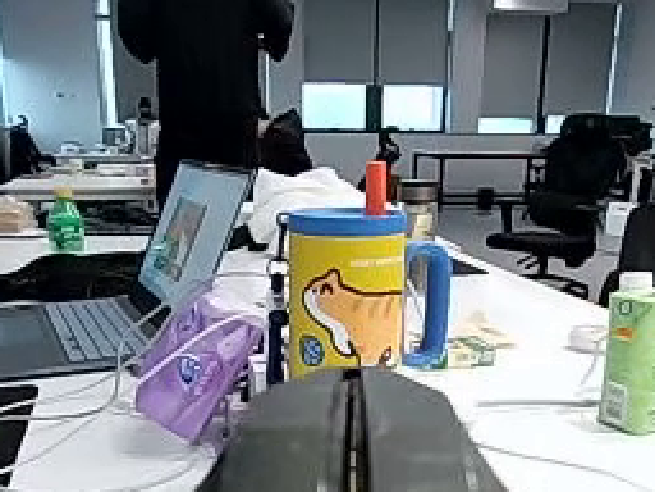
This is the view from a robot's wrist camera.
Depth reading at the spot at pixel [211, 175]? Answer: Approximately 103.8 cm.
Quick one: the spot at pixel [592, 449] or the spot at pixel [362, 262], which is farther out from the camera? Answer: The spot at pixel [592, 449].
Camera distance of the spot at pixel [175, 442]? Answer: Approximately 65.6 cm.
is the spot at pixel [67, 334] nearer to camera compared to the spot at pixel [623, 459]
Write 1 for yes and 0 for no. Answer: 0
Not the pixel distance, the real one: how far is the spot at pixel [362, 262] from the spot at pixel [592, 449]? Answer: Approximately 29.2 cm.
